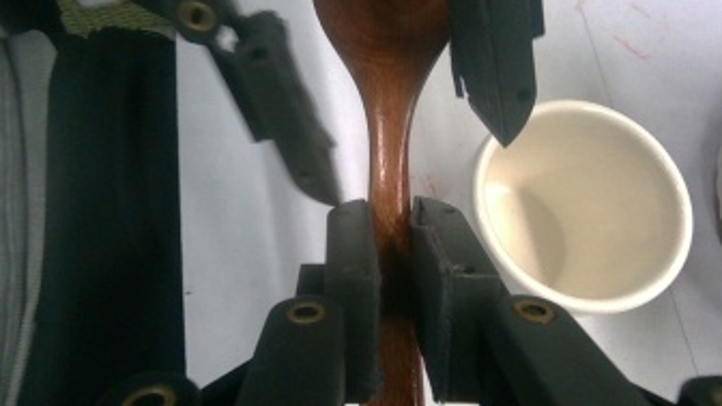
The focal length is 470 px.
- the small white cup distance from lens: 7 in
